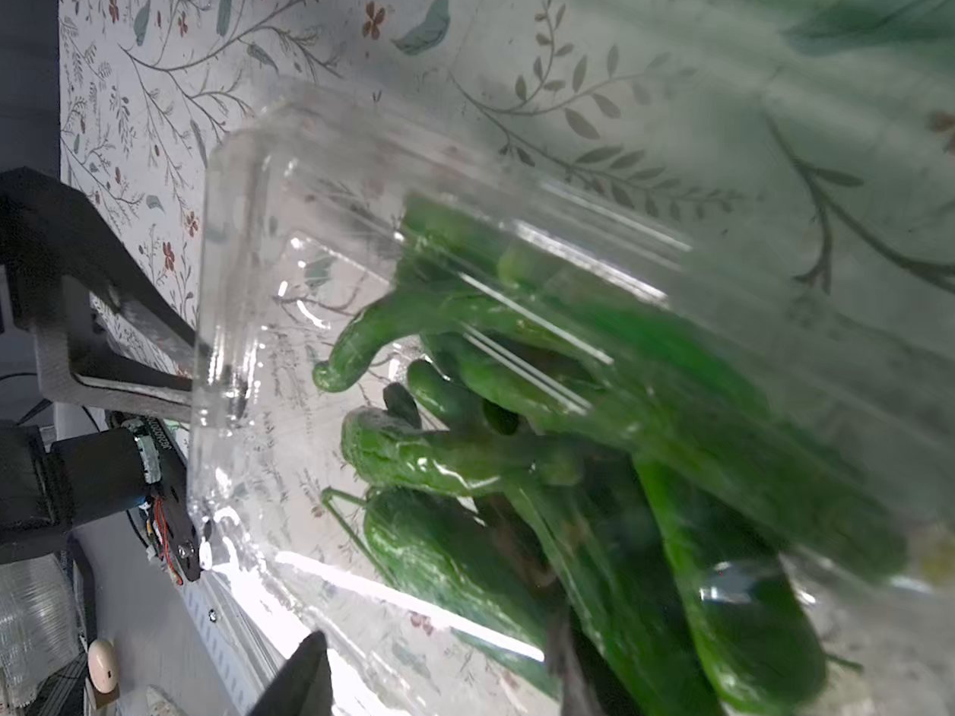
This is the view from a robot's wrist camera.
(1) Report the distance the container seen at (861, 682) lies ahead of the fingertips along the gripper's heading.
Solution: Approx. 1.6 cm.
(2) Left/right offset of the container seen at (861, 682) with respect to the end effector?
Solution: 9.6 cm to the right.
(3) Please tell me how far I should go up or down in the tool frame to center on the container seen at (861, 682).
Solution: 2.7 cm down.
